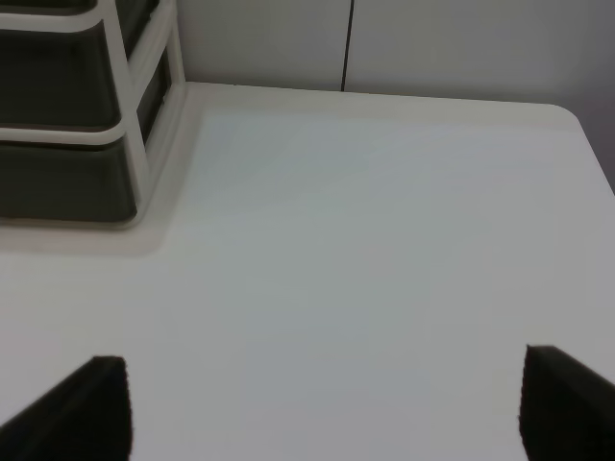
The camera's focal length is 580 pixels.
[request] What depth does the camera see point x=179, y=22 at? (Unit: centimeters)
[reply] Its depth is about 65.8 centimeters.
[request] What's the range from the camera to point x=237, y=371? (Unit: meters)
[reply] That's 0.415 meters.
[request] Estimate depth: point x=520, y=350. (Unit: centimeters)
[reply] Depth: 44.6 centimeters.
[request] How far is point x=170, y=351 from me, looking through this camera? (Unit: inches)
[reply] 16.6 inches or so.
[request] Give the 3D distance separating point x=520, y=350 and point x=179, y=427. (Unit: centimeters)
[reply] Roughly 25.5 centimeters in a straight line.
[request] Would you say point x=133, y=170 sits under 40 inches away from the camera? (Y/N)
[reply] Y.
